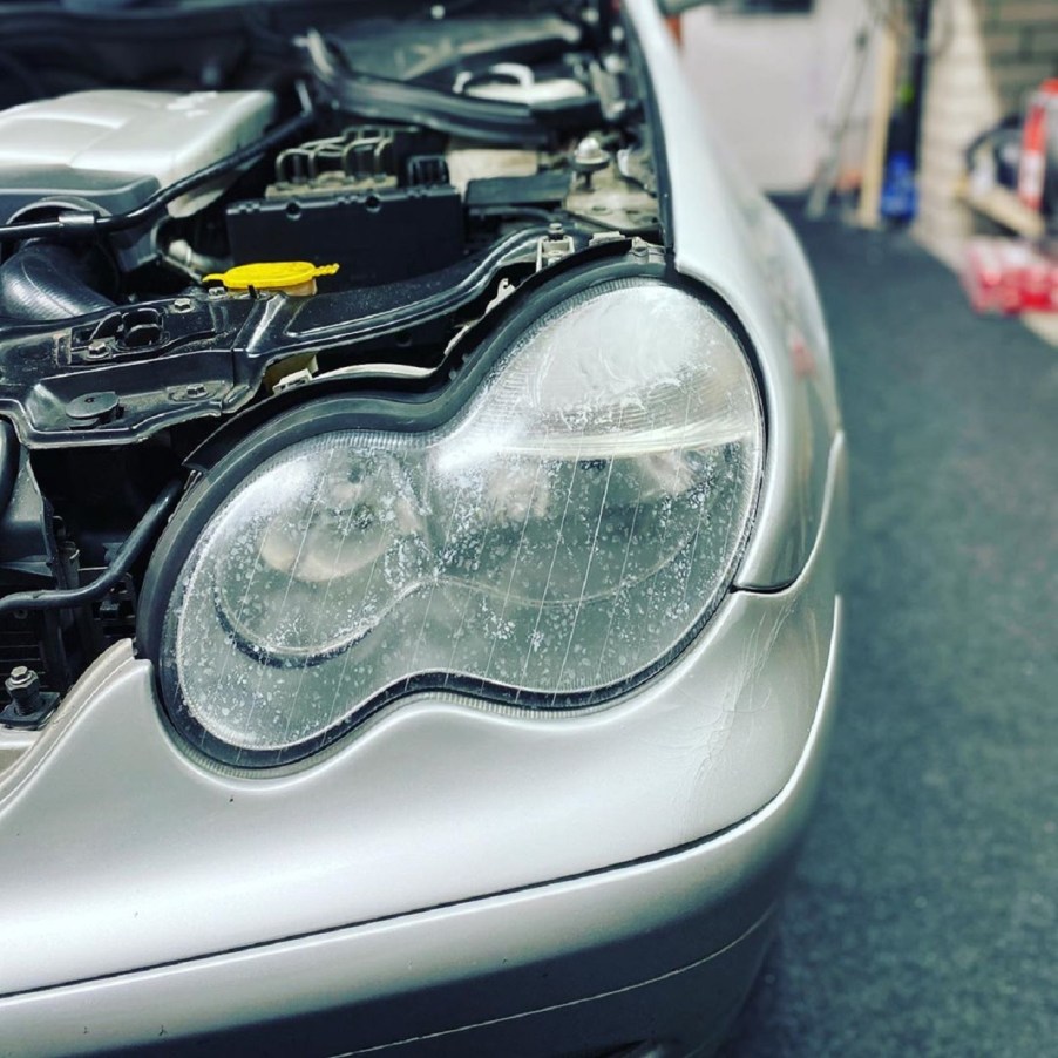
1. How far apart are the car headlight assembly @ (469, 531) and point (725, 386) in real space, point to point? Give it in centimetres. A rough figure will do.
Approximately 19 centimetres.
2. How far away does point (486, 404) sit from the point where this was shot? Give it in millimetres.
It's 1082 millimetres away.
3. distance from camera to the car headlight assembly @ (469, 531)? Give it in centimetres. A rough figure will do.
106 centimetres from the camera.
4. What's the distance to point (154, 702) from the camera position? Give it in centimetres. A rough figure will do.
It's roughly 102 centimetres from the lens.
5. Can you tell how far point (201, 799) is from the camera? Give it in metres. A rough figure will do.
Close to 1.00 metres.
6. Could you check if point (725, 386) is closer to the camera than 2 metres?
Yes
